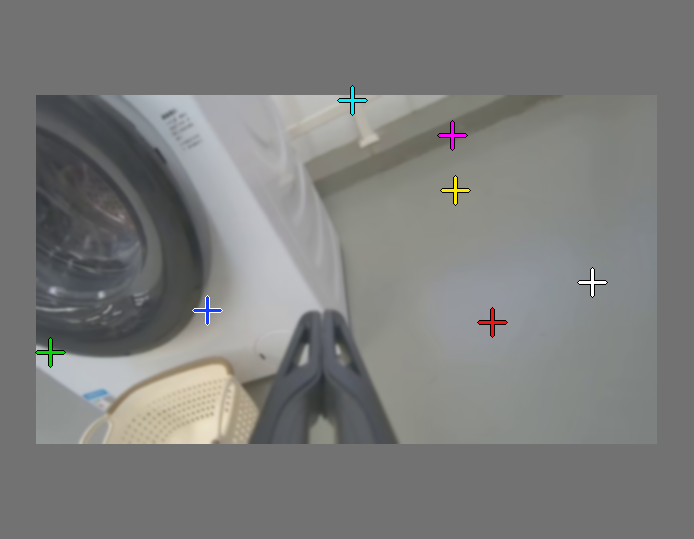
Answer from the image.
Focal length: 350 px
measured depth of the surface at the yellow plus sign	94 centimetres.
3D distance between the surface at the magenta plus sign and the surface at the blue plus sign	99 centimetres.
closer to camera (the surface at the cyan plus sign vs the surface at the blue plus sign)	The surface at the blue plus sign.
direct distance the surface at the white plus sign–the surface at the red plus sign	16 centimetres.
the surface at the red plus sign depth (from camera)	59 centimetres.
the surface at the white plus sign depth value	57 centimetres.
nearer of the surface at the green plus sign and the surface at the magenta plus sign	The surface at the green plus sign.
